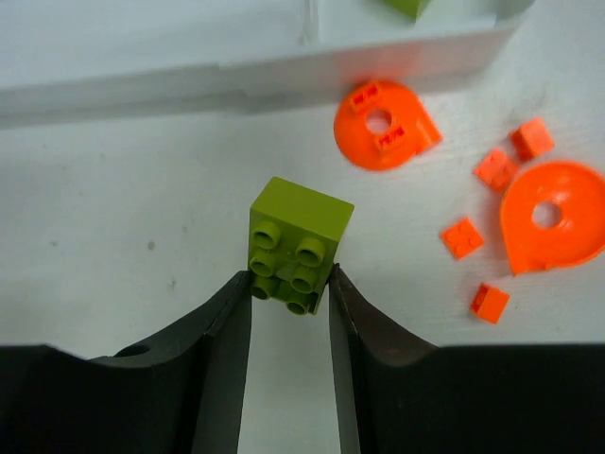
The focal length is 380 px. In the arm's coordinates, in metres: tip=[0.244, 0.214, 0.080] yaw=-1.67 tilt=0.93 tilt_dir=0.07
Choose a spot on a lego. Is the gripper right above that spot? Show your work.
Lego: pixel (299, 222)
Spot straight below the gripper: (291, 278)
Gap right in the picture ≈ 0.011 m
Gap up in the picture ≈ 0.019 m
Picture right, in the arm's axes = (cos(yaw), sin(yaw)) = (cos(-1.67), sin(-1.67)) = (-0.099, -0.995)
Picture up, in the arm's axes = (-sin(yaw), cos(yaw)) = (0.995, -0.099)
Move = gap right × picture right + gap up × picture up = 0.011 × (-0.099, -0.995) + 0.019 × (0.995, -0.099) = (0.018, -0.013) m
Goal = tip + move = (0.244, 0.214) + (0.018, -0.013) = (0.262, 0.201) m
Length of the move = √(0.018² + (-0.013)²) = 0.022 m
Lined up (within 0.02 m)? 0.022 ≥ 0.02, so no
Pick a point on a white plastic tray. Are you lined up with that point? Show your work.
White plastic tray: pixel (72, 54)
Spot straight below the gripper: (291, 278)
Gap right in the picture ≈ -0.153 m
Gap up in the picture ≈ 0.135 m
Picture right, in the arm's axes = (cos(yaw), sin(yaw)) = (cos(-1.67), sin(-1.67)) = (-0.099, -0.995)
Picture up, in the arm's axes = (-sin(yaw), cos(yaw)) = (0.995, -0.099)
Move = gap right × picture right + gap up × picture up = -0.153 × (-0.099, -0.995) + 0.135 × (0.995, -0.099) = (0.149, 0.139) m
Goal = tip + move = (0.244, 0.214) + (0.149, 0.139) = (0.393, 0.353) m
Length of the move = √(0.149² + 0.139²) = 0.204 m
Lined up (within 0.02 m)? 0.204 ≥ 0.02, so no
